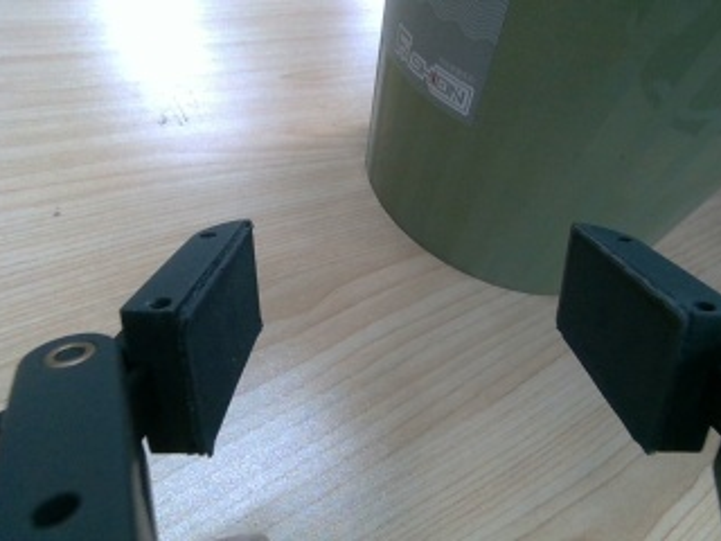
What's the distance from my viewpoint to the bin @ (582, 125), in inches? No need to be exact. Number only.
6
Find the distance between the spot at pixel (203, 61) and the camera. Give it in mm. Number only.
306
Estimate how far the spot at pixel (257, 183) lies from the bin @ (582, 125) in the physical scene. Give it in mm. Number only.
153
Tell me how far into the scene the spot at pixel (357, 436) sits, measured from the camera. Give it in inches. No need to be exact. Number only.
7
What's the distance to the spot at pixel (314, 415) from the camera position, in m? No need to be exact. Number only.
0.18
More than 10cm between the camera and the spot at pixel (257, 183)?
yes
